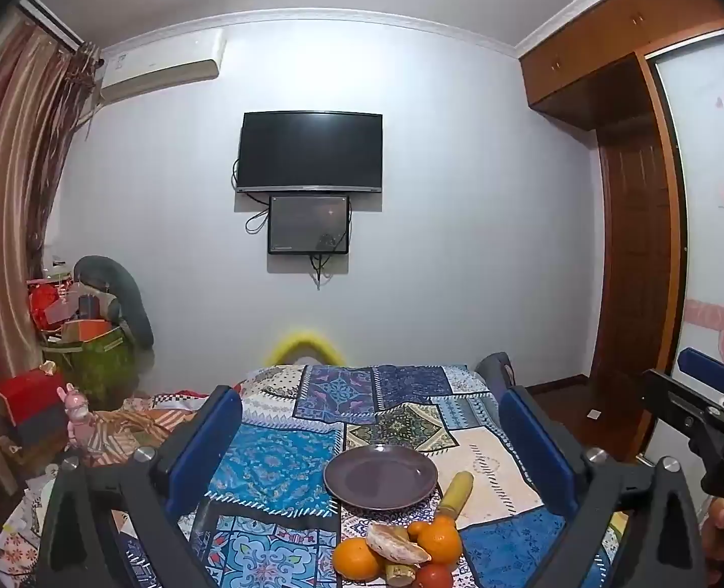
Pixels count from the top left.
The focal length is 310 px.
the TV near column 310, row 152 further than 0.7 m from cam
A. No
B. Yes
B. Yes
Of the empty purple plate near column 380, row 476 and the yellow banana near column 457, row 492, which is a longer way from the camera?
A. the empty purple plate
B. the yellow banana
A. the empty purple plate
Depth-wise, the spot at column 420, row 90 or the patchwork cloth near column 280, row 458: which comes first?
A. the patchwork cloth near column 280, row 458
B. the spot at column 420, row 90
A. the patchwork cloth near column 280, row 458
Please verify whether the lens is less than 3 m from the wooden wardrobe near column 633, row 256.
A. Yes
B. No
A. Yes
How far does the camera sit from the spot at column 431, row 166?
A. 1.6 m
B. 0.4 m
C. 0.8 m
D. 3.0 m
A. 1.6 m
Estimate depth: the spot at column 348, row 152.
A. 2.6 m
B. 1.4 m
B. 1.4 m
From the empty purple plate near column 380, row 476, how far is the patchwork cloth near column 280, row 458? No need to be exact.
0.2 m
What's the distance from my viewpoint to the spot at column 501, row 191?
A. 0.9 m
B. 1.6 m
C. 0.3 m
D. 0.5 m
B. 1.6 m
